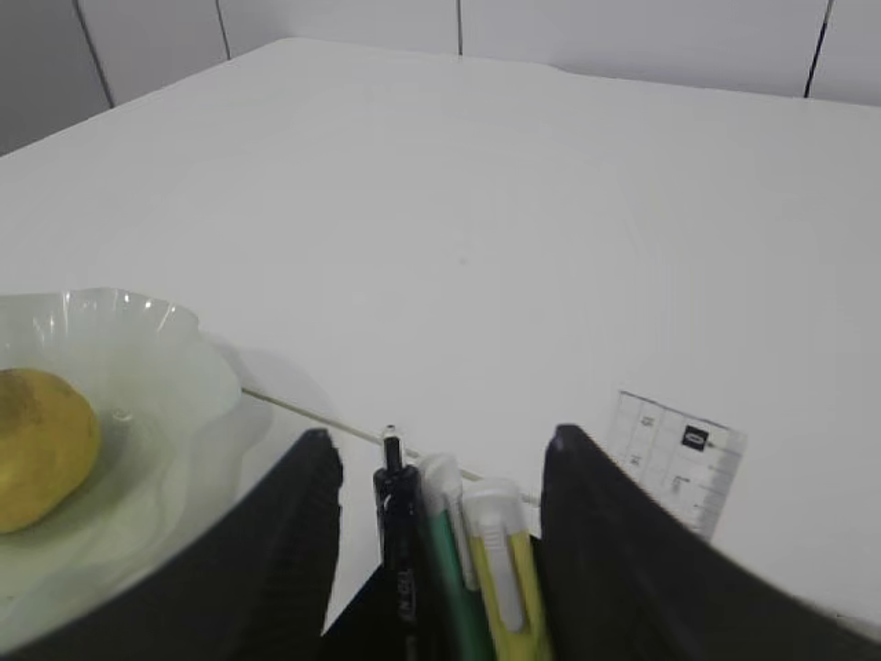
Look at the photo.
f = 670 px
- fingers to the pear near [43, 446] forward along the gripper's pointing direction: 15 cm
- the black pen near [399, 522] vertical offset from gripper line, gripper frame: 4 cm down
- L/R offset from the fingertips to the black pen near [399, 522]: 1 cm to the left
